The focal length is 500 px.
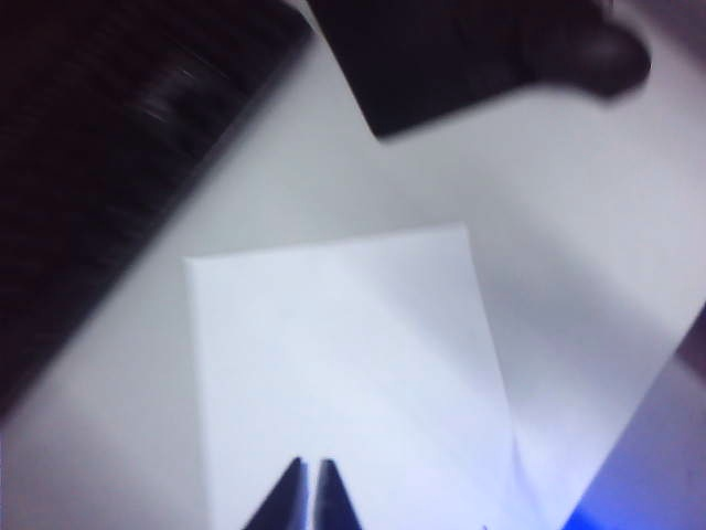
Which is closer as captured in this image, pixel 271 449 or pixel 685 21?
pixel 271 449

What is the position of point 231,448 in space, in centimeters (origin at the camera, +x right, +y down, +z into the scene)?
(-8.6, 12.0, 33.1)

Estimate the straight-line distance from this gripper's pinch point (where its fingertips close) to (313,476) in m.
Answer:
0.258

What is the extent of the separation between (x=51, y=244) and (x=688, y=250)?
469mm

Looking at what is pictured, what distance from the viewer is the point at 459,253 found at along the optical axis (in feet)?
1.268

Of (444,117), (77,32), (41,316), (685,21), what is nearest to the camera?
(41,316)

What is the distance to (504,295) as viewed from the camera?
38.1 centimetres

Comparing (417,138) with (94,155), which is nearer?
(94,155)

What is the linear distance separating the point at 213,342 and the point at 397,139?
0.214 meters

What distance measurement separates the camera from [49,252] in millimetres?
317

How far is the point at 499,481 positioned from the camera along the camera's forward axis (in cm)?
34.2

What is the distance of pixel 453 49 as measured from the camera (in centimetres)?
43.1

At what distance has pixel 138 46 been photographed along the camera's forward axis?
35.3cm

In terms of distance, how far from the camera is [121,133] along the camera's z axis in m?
0.341

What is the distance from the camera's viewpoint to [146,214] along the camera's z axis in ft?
1.108

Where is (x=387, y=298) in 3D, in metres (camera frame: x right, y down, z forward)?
(0.019, 0.024, 0.371)

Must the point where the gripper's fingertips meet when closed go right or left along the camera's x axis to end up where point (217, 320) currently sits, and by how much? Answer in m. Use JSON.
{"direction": "left", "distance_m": 0.093}

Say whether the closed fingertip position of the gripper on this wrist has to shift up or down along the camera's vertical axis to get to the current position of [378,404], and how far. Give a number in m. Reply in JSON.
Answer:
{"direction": "down", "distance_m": 0.058}

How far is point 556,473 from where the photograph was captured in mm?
348

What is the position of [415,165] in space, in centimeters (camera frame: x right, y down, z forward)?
(4.3, -8.2, 40.4)

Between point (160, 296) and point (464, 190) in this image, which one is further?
point (464, 190)

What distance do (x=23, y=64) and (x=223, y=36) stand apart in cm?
13.4

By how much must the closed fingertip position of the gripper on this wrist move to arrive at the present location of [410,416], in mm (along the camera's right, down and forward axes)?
(43, 67, 254)

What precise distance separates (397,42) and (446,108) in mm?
73

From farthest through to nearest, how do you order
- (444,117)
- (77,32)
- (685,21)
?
(685,21)
(444,117)
(77,32)

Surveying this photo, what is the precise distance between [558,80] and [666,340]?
22.9 centimetres

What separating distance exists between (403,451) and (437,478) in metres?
0.029
